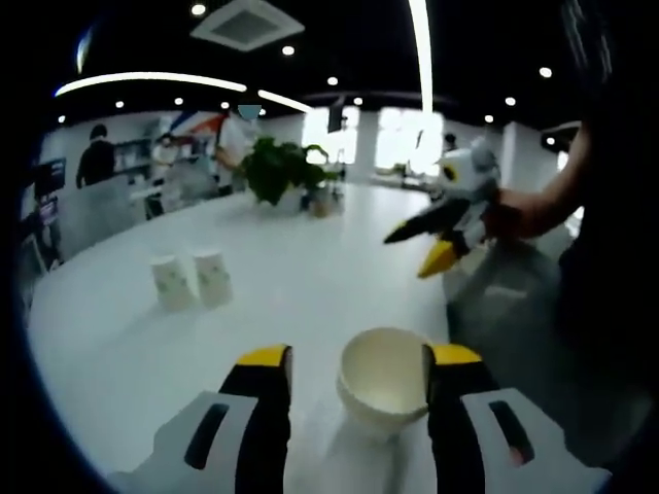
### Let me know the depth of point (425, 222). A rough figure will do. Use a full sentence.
The depth of point (425, 222) is 0.3 meters.

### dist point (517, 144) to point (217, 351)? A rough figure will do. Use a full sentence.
distance from point (517, 144) to point (217, 351) is roughly 5.4 meters

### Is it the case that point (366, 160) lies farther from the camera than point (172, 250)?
yes

